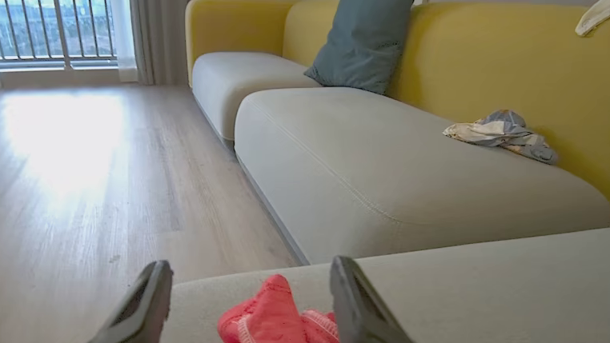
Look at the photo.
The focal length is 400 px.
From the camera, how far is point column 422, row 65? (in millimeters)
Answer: 1472 mm
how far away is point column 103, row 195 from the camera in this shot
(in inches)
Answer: 55.0 in
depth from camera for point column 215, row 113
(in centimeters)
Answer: 187.6 cm
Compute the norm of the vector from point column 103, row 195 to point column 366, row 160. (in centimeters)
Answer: 101.8 cm
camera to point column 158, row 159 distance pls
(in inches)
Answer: 69.0 in
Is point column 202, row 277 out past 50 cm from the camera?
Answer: yes
